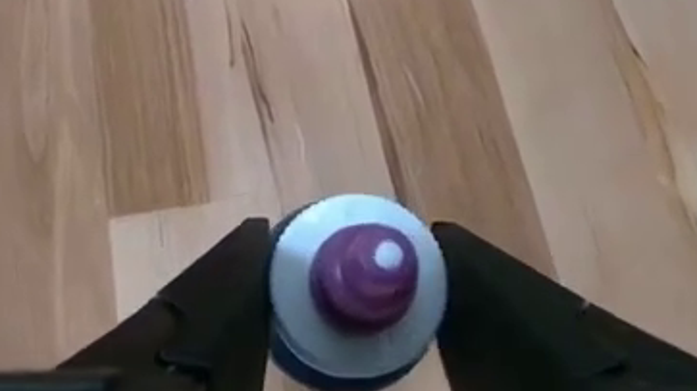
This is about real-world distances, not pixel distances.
line length point [91, 218] to point [334, 124] - 81 millimetres
the food coloring bottle at [357, 282] ↔ point [576, 108] distance - 156 millimetres
the food coloring bottle at [357, 282] depth from viewpoint - 84 millimetres
sensor-to-point [576, 108] distance - 214 millimetres
point [91, 218] depth value - 184 millimetres
